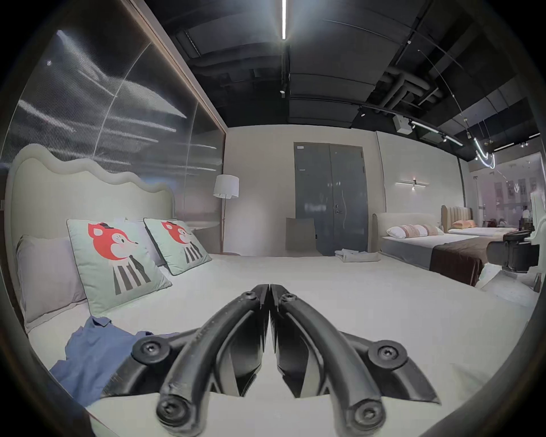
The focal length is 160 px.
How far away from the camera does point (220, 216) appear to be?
9.472ft

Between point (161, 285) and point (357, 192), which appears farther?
point (357, 192)

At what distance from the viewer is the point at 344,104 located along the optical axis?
217.7 cm

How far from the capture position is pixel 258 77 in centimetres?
248.6

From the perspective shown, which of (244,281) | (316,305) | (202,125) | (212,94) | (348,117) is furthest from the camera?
(212,94)

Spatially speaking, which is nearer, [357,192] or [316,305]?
[316,305]

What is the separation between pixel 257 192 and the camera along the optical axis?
292.4 centimetres

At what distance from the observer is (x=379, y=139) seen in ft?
9.23

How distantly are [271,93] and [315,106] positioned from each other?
4.197ft

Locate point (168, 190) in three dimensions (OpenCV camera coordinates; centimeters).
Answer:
(-103.0, -27.9, 136.5)

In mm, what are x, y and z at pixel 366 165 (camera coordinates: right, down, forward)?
(1922, -1085, 2846)

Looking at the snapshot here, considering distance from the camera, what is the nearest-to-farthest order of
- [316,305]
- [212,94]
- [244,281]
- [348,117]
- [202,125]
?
[316,305] → [244,281] → [202,125] → [348,117] → [212,94]

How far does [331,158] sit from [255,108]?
1.94 metres

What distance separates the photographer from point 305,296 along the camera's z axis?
59.2 cm

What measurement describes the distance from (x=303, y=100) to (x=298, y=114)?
0.42 m

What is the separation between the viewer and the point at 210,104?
2.09m

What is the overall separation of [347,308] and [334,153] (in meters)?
3.06

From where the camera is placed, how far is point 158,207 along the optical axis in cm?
119.2

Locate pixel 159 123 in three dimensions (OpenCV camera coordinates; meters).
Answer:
(-1.123, -0.934, 1.161)

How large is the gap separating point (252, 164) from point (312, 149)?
1.20 meters

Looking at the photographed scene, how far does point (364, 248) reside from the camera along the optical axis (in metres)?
2.83

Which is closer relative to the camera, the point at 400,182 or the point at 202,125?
the point at 202,125

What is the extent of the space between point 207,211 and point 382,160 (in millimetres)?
3557
